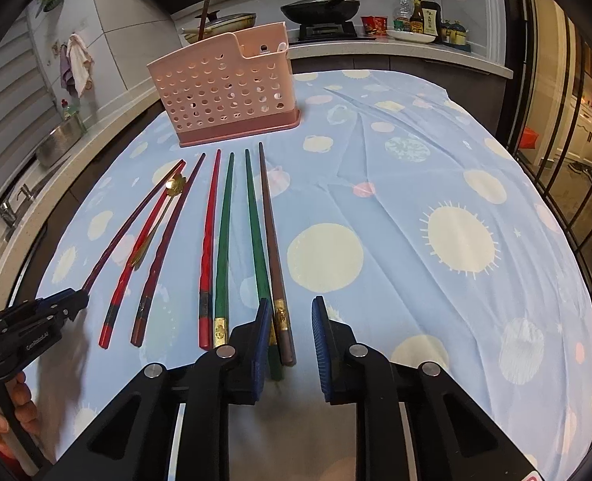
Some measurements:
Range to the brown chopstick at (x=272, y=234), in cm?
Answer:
17.9 centimeters
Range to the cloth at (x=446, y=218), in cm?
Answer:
16.3 centimeters
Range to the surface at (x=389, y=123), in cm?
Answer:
26.5 centimeters
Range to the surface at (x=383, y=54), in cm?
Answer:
54.7 centimeters
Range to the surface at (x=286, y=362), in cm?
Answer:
11.8 centimeters
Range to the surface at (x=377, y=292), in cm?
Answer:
13.8 centimeters
